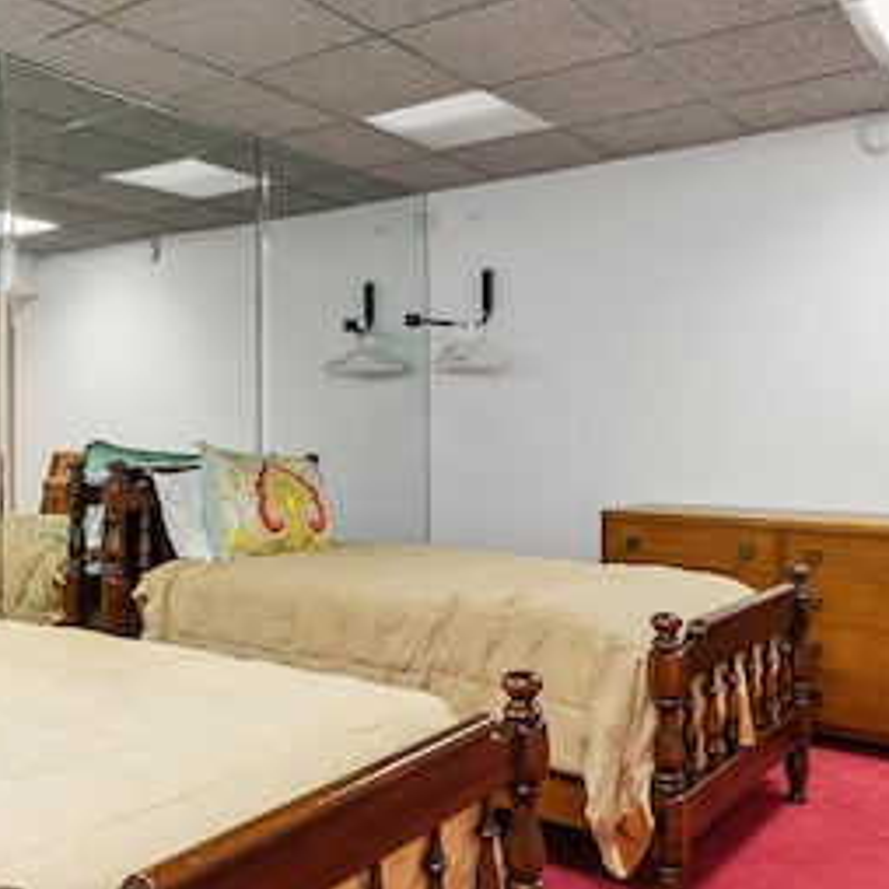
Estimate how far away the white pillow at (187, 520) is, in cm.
378.9
